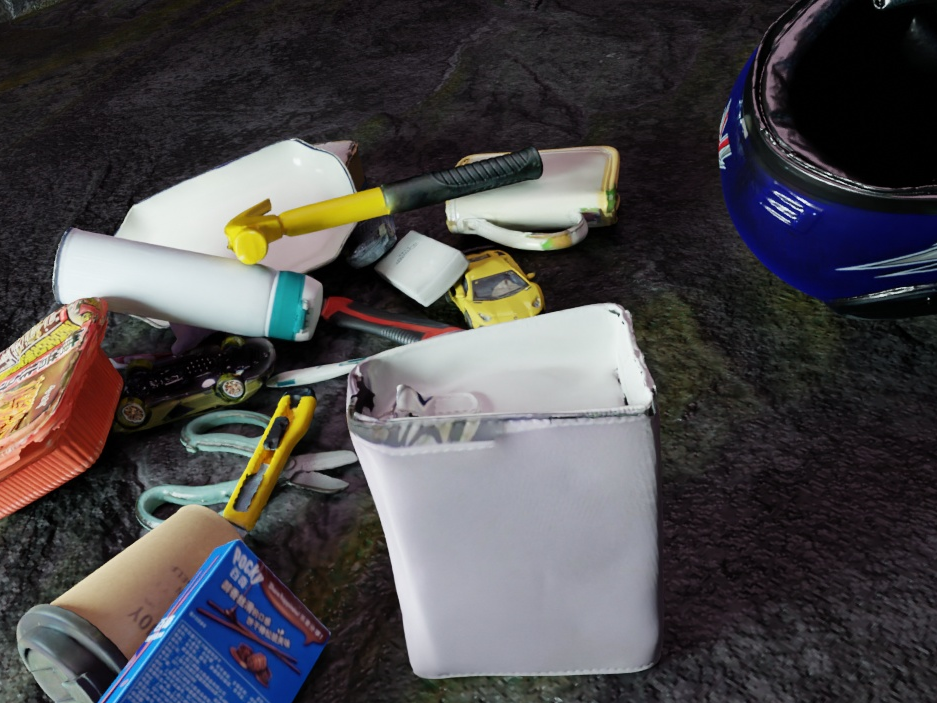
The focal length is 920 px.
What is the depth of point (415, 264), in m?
0.83
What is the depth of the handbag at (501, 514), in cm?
48.3
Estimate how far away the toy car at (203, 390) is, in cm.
77.9
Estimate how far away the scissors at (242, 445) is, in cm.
70.5
